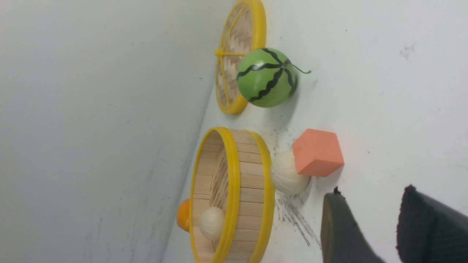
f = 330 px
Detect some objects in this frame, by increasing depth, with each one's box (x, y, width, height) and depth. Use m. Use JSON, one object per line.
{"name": "orange cube", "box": [292, 129, 52, 48], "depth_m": 0.323}
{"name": "green toy watermelon", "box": [237, 48, 61, 60], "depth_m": 0.402}
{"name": "bamboo steamer basket", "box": [189, 127, 85, 136], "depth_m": 0.449}
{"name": "bamboo steamer basket", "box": [215, 0, 51, 114], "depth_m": 0.583}
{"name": "orange fruit", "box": [177, 199, 13, 33], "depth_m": 0.651}

